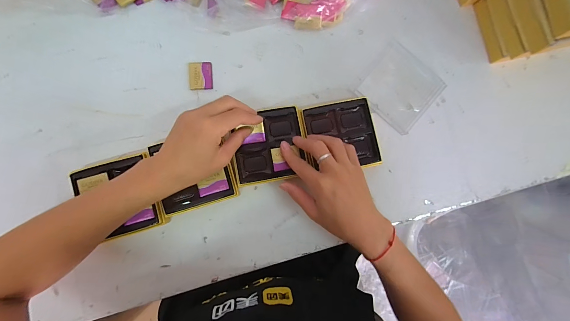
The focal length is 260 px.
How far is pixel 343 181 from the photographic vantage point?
0.301m

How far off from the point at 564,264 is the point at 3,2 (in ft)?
3.858

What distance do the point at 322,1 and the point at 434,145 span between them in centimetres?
26.9

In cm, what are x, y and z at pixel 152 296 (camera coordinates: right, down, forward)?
(-17.8, 18.4, 35.4)

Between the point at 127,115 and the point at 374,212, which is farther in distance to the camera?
the point at 127,115

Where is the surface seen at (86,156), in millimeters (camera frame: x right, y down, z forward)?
(-281, -5, 370)

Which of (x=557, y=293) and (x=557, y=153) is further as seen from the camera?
(x=557, y=293)

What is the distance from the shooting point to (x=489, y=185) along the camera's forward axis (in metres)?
0.394

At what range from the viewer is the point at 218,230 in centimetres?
36.5

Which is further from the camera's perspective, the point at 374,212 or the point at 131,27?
the point at 131,27

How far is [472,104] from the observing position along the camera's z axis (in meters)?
0.400

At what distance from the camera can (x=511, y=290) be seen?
0.672 m

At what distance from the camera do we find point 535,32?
1.079 feet

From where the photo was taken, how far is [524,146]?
404 millimetres

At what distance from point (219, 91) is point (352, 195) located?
0.782ft

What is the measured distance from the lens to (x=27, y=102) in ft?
1.188

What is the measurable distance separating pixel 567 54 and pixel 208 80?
22.13 inches

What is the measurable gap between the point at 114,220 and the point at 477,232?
852 mm

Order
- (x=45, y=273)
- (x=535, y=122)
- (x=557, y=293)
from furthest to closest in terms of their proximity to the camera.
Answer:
(x=557, y=293), (x=535, y=122), (x=45, y=273)

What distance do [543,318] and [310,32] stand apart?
2.828 ft

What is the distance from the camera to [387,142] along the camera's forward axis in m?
0.386

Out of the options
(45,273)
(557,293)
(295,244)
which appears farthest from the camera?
(557,293)

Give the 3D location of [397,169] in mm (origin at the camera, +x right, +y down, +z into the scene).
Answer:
(165, 13, 384)
